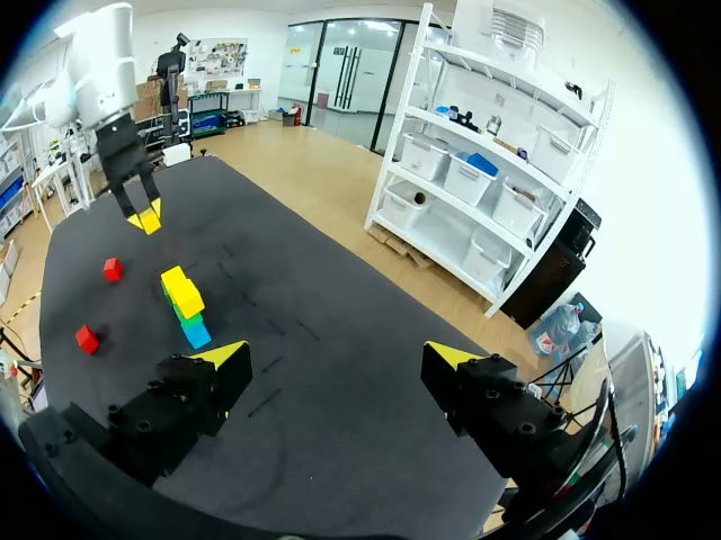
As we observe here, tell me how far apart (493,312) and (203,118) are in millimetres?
3857

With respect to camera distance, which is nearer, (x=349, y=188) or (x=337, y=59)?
(x=349, y=188)

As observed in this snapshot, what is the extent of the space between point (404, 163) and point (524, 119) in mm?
935

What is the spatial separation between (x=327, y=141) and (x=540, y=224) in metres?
2.889

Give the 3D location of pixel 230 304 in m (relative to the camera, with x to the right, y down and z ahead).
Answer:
(-0.178, 0.065, 0.334)

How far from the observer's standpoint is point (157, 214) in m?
0.306

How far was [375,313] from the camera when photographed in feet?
1.240

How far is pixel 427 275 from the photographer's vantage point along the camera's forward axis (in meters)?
1.538

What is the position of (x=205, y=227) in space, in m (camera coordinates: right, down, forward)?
(-0.300, -0.074, 0.445)

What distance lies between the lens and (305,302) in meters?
0.369

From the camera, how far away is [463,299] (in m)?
1.434

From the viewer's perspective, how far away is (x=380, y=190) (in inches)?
61.76

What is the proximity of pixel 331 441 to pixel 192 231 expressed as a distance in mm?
466

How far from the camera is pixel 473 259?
52.54 inches

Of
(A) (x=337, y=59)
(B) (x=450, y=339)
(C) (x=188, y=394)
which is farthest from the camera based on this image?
(A) (x=337, y=59)

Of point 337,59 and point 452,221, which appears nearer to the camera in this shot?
point 452,221

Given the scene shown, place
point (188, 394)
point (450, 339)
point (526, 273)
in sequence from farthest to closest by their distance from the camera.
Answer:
1. point (526, 273)
2. point (450, 339)
3. point (188, 394)

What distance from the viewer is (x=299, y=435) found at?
0.222 metres

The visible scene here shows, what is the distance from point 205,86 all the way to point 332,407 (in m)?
3.609

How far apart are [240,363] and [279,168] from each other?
8.048 feet

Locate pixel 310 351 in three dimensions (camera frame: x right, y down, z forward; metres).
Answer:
(-0.048, 0.123, 0.310)

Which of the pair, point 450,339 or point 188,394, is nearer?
point 188,394

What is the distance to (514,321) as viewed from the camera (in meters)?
1.356
